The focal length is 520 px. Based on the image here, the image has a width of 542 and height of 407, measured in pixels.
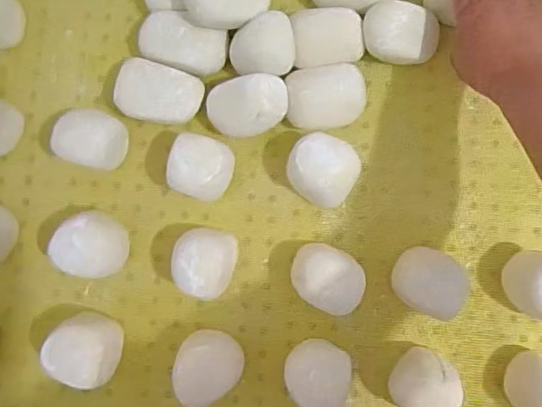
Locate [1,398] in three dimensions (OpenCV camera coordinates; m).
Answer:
(-0.236, 0.170, 0.498)

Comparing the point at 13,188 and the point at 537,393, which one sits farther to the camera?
the point at 13,188

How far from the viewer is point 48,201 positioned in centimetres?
49.6

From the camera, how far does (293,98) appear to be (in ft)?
1.481

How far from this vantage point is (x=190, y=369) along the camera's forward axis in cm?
43.6

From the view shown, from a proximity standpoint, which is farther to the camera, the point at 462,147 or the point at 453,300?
the point at 462,147

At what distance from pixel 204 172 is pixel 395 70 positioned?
20.1cm

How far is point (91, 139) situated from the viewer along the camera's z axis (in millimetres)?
437

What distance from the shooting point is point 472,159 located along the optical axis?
0.474 m

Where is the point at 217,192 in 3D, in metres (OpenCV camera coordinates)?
(-0.045, -0.011, 0.449)

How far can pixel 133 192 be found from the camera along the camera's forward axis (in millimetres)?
492

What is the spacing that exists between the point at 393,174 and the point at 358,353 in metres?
0.166

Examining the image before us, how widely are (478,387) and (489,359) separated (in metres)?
0.027

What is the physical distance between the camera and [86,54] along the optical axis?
49.1cm

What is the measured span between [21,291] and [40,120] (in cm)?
15.7

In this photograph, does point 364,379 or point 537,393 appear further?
point 364,379

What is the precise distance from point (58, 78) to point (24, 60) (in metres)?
0.035

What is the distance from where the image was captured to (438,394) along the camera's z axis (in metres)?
0.415

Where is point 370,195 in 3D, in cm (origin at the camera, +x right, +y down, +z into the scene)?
(9.2, -0.8, 47.6)

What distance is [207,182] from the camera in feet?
1.432

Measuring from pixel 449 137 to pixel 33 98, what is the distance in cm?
39.0
